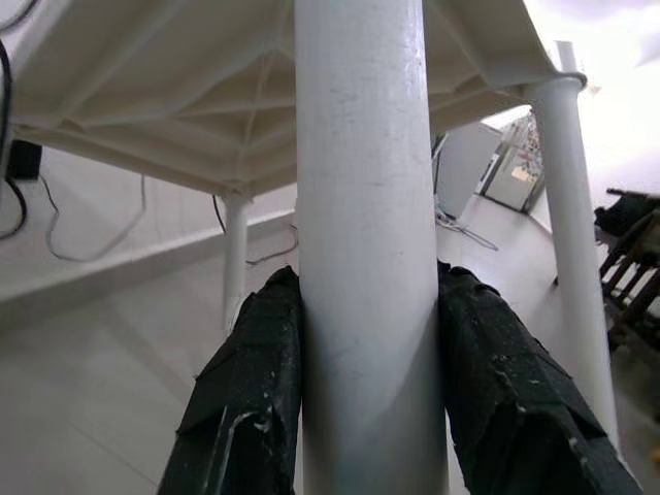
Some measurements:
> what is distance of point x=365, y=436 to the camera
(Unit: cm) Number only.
7.5
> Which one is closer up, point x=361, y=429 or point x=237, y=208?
point x=361, y=429
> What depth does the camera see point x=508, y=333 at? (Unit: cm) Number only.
6.8
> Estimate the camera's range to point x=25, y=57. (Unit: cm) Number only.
35.1
